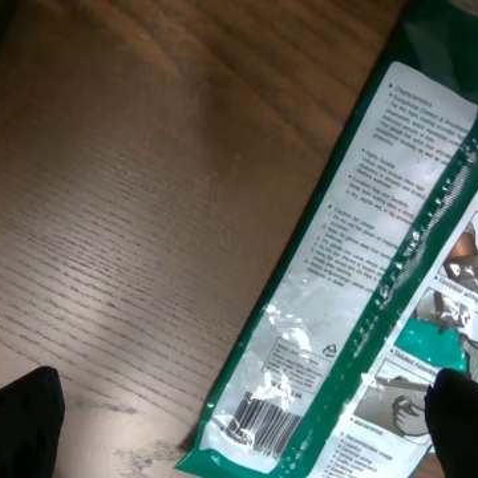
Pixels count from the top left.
In the plane perpendicular to the gripper's axis, the tool must move to align with the printed barcode by one centimetre to the right and fourteen centimetres down.
The printed barcode lies ahead of the gripper tips, along the gripper axis, by eleven centimetres.
